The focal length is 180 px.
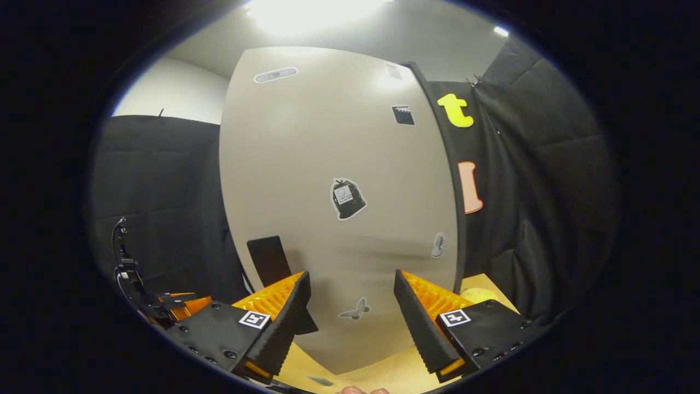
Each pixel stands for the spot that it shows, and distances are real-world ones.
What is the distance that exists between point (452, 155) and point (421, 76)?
20.4cm

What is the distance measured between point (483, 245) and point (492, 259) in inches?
4.94

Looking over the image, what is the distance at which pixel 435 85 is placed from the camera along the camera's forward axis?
0.73 meters

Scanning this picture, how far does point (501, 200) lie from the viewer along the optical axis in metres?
0.69

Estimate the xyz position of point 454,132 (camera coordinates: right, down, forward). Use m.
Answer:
(0.548, -0.411, 0.738)

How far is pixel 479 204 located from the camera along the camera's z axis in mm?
744

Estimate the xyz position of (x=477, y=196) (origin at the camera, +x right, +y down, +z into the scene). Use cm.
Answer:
(66.2, -3.0, 74.3)

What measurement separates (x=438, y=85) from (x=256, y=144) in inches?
43.83

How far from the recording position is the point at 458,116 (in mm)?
730

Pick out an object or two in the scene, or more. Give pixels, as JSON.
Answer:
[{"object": "door", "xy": [339, 164]}]

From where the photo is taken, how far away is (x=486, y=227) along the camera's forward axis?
746 millimetres

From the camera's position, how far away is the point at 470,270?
77.0 cm

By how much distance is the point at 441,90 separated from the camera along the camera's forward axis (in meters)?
0.73

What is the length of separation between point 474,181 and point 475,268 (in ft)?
1.89

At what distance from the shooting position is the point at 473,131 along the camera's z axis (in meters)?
0.72
